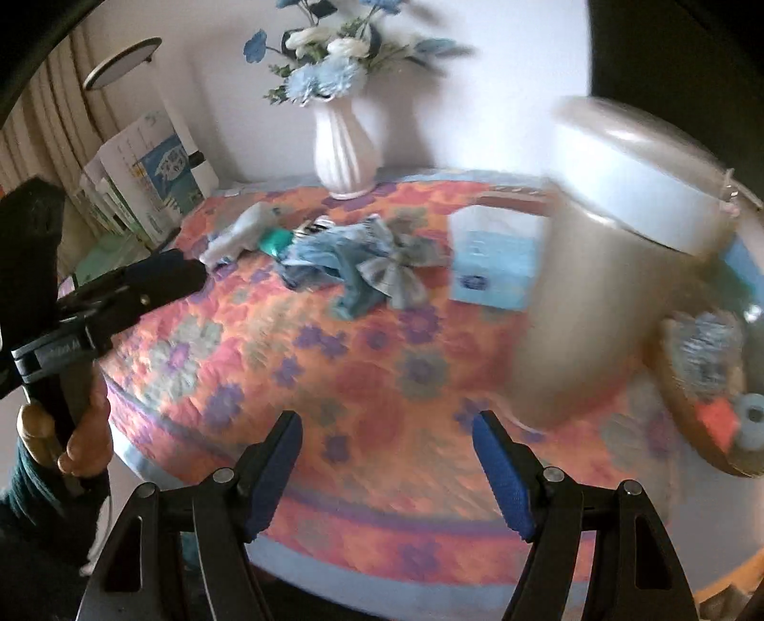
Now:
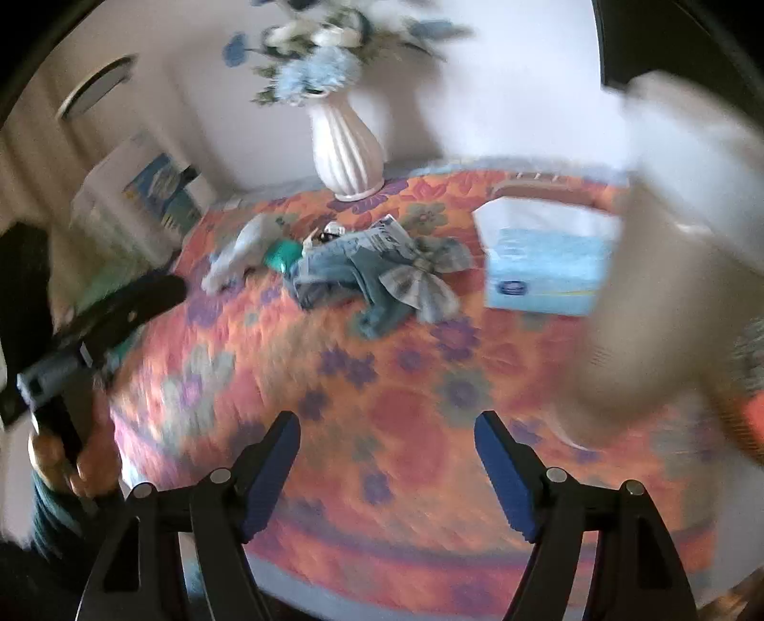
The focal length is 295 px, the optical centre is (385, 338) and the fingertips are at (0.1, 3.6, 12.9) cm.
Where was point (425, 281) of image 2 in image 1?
[399, 272]
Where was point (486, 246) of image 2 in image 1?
[455, 246]
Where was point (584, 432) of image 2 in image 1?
[532, 414]
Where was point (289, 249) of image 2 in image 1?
[282, 236]
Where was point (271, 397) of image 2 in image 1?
[251, 364]
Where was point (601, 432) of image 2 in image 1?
[547, 414]
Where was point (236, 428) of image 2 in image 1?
[216, 390]
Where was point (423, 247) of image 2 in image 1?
[399, 243]
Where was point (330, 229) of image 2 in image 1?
[321, 222]
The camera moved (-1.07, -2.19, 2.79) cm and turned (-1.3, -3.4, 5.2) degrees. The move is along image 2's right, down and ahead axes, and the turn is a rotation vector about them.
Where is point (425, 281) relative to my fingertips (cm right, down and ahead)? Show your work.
Same point in image 1: (399, 272)
Lens distortion: small
With the camera's turn undone = (399, 272) rotated by (1.3, 3.4, -5.2) degrees = (410, 263)
Parallax in y = 263 − 281 = -18 px
Pixels from centre = 263 − 338 = -75 px
Depth = (focal length × move down − pixels from centre × move ahead) ÷ parallax = (295 × (-2.19) − (-75) × 2.79) ÷ (-18) = (-646.05 − (-209.25)) ÷ (-18) = -436.8 ÷ (-18) = 24.3 cm
Right of the camera = (x − centre x) × depth ÷ focal length = (425 − 385) × 24.3 ÷ 295 = 3.3 cm
Down from the camera = (y − centre y) × depth ÷ focal length = (281 − 338) × 24.3 ÷ 295 = -4.7 cm
From the fingertips = (right, down, depth) − fingertips = (3.3, -4.7, 24.3) − (0.1, 3.6, 12.9) = (3.2, -8.3, 11.4) cm
Is that point where the fingertips would close? no
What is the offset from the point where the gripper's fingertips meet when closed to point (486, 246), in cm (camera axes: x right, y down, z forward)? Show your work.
Same point in image 1: (455, 246)
Lens distortion: too large to triangulate
Estimated depth ≈ 19.8 cm
Right of the camera ≈ 7.4 cm
Down from the camera ≈ -6.7 cm
From the fingertips = (right, down, depth) − fingertips = (7.4, -6.7, 19.8) − (0.1, 3.6, 12.9) = (7.3, -10.3, 6.9) cm
Is that point where the fingertips would close? no
